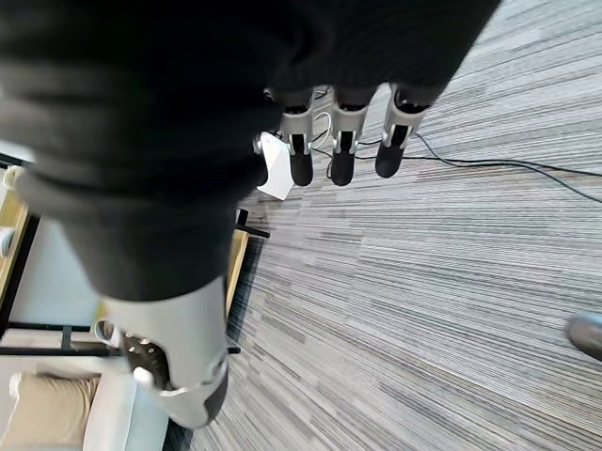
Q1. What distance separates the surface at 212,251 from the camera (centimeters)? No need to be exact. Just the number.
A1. 6

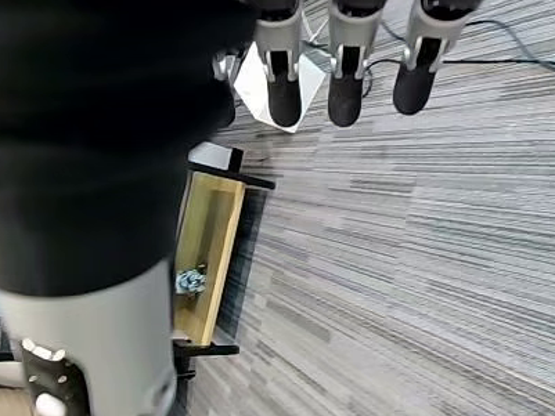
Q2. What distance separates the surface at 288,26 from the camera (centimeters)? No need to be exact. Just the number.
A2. 11

